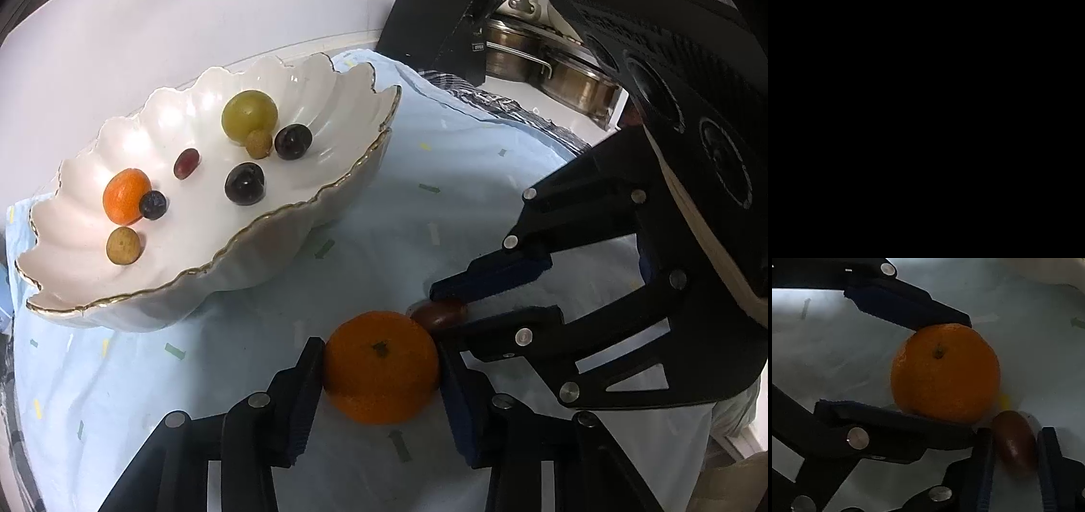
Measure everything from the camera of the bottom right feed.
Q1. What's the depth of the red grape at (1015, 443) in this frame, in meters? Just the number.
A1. 0.112

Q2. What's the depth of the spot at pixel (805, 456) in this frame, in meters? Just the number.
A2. 0.083

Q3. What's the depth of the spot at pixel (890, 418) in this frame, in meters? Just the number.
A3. 0.098

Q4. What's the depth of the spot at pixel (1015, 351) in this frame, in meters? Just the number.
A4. 0.142

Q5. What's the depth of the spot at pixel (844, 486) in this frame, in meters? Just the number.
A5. 0.132

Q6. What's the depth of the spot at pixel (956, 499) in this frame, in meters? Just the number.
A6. 0.083

